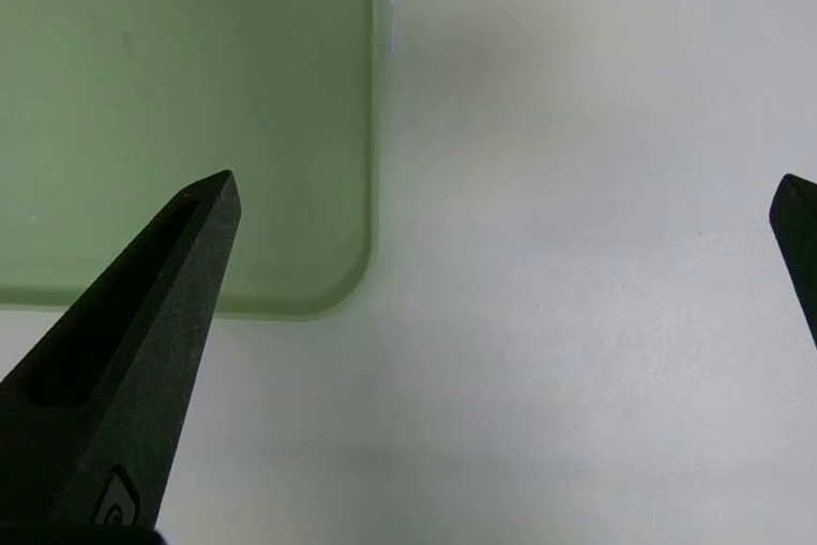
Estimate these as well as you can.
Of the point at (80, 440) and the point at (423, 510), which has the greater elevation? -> the point at (80, 440)
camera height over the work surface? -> 0.288 m
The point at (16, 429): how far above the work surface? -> 0.226 m
